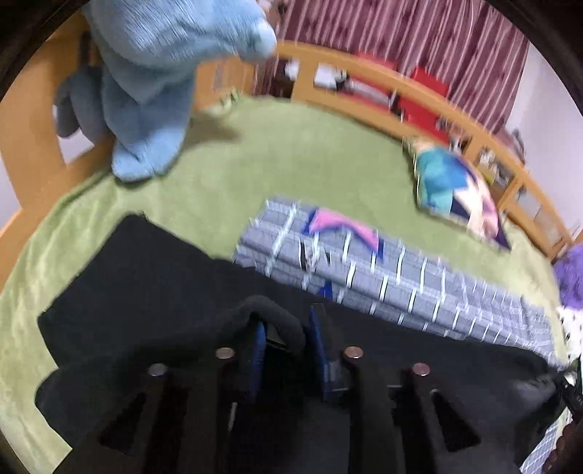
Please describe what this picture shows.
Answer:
The picture shows a dark garment spread out on a bed with a green cover, together with a checked fabric, a colourful patterned item and a blue-grey plush toy near the wooden rails.
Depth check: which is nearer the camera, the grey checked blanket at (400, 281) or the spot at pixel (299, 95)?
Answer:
the grey checked blanket at (400, 281)
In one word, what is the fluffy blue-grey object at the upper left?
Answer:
Plush
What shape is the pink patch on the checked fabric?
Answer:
The pink patch is shaped like a star.
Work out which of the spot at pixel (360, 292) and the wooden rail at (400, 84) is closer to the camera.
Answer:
the spot at pixel (360, 292)
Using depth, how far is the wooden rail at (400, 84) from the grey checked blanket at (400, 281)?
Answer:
667mm
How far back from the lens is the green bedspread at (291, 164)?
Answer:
423mm
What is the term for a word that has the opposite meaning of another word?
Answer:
A word with the opposite meaning of another is called an antonym.
